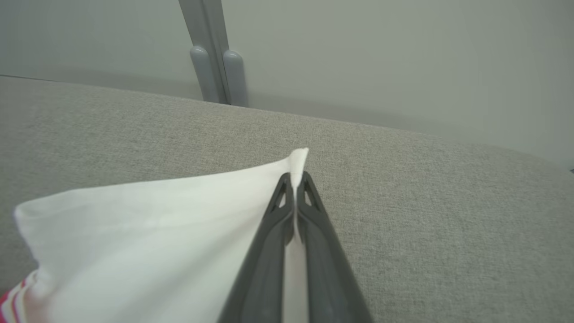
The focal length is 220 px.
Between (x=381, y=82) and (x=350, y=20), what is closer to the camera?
(x=350, y=20)

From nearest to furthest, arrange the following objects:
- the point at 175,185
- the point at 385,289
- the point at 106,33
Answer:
the point at 385,289
the point at 175,185
the point at 106,33

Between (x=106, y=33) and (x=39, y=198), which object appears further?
(x=106, y=33)

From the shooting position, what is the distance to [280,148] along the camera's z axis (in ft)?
0.61

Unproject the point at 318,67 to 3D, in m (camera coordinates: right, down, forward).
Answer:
(0.061, -0.186, 0.436)

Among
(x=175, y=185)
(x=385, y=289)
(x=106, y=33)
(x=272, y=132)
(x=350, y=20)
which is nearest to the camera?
(x=385, y=289)

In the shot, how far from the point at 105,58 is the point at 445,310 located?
2.329 feet

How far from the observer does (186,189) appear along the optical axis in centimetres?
15.8

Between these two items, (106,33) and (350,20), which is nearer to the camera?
(350,20)

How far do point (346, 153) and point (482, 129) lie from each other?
0.51 m

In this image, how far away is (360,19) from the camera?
348 millimetres

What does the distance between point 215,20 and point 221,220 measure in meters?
0.39

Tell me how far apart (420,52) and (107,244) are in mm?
485

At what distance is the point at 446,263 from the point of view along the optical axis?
0.486ft

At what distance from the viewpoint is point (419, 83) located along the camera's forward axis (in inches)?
16.85

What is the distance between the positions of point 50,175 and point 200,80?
402mm

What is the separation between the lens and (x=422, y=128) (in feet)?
1.72

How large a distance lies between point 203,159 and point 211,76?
38.2 cm

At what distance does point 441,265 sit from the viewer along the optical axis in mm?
147

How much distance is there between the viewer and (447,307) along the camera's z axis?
0.440ft

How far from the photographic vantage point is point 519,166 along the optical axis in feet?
0.68

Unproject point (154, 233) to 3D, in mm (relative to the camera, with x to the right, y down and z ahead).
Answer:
(-86, 47, 142)

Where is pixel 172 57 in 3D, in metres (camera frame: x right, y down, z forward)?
(-0.246, -0.221, 0.466)
